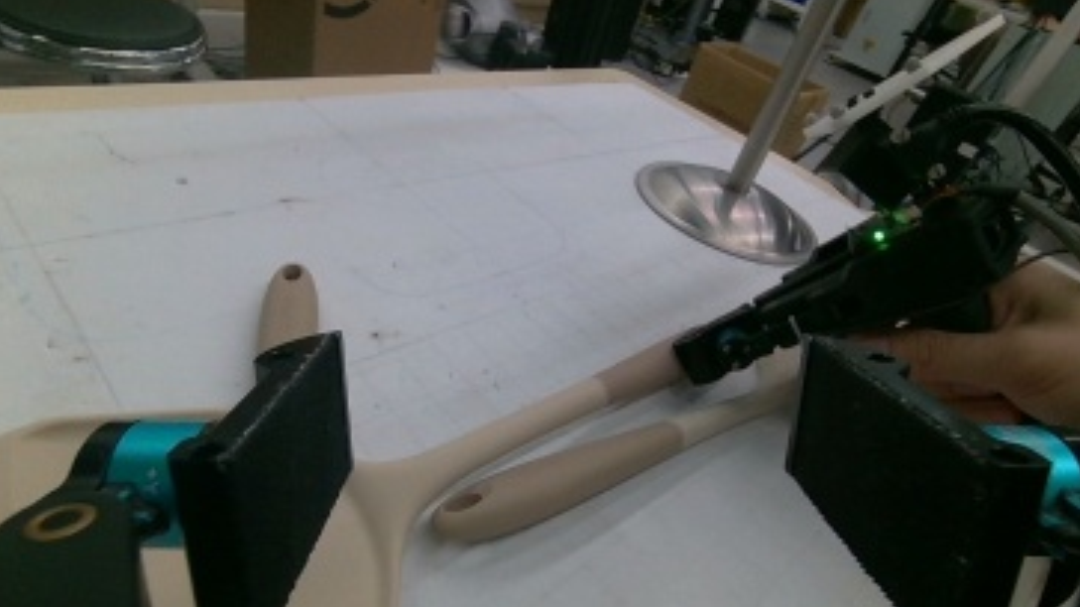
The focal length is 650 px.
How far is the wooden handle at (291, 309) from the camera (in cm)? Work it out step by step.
Physical size ~ 2.1 cm
Edges: (263, 309), (316, 309)
Size in the image = 316 - 263 = 53 px
Depth = focal length * physical size / size in the image = 650 * 2.1 / 53 = 25.8 cm
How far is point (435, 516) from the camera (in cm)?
21.6
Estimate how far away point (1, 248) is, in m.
0.273
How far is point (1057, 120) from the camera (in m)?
2.638
